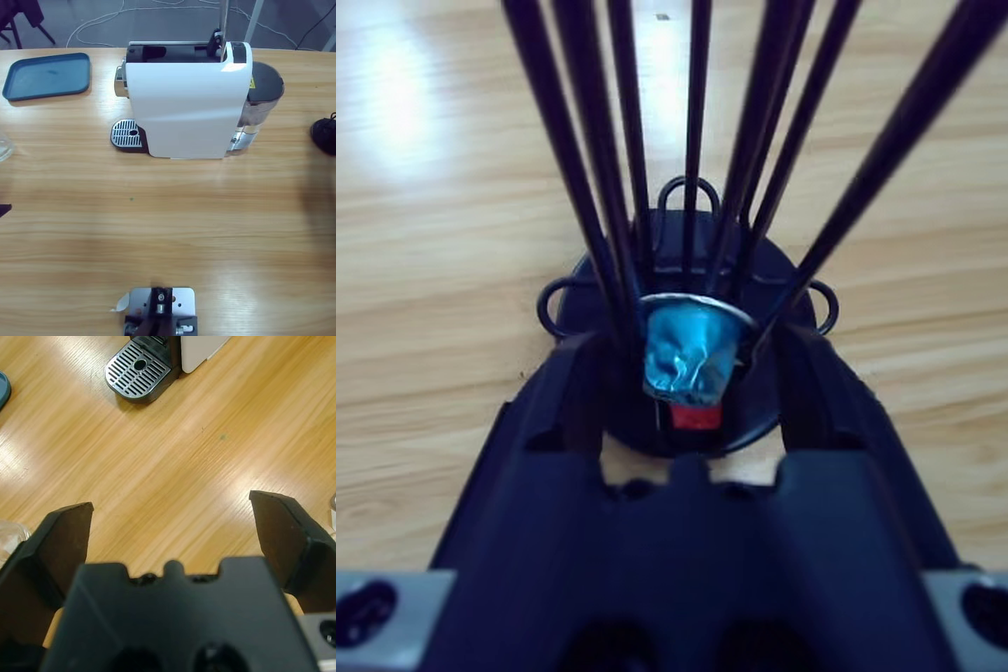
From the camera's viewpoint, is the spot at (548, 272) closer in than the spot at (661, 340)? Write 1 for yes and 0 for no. 0
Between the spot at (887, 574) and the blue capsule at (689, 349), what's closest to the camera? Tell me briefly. Looks like the spot at (887, 574).
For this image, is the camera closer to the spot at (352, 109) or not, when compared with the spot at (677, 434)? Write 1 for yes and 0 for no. 0
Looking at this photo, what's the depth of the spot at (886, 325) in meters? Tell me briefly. About 0.186 meters.
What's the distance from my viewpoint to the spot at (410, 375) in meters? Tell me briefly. Roughly 0.176 meters from the viewpoint.
